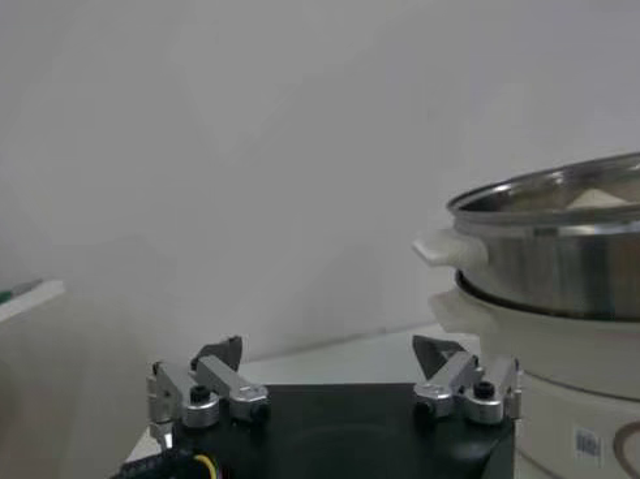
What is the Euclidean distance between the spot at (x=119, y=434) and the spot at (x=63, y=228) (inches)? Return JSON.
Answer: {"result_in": 15}
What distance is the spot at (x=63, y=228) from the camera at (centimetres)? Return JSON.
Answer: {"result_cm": 68}
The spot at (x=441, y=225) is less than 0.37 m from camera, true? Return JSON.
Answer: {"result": false}
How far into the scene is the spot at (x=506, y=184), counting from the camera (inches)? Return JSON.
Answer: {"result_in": 19}
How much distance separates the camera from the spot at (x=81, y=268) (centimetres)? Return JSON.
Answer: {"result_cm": 69}
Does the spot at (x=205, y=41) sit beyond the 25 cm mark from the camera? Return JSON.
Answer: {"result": true}
